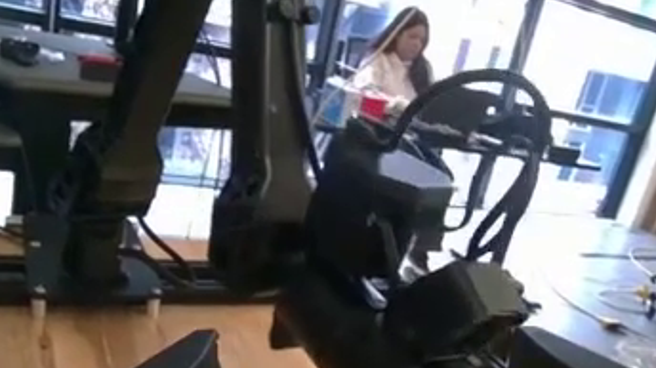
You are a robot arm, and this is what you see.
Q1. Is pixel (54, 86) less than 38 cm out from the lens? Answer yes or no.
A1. No

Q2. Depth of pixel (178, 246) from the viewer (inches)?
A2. Roughly 29.1 in.

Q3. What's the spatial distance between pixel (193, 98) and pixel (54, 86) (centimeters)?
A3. It comes to 24.8 cm.

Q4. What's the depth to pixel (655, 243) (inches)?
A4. Pixel (655, 243) sits about 178.2 in away.

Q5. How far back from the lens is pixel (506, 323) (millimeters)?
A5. About 304 mm from the camera.

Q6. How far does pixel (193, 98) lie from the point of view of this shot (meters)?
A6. 1.071 m, roughly.

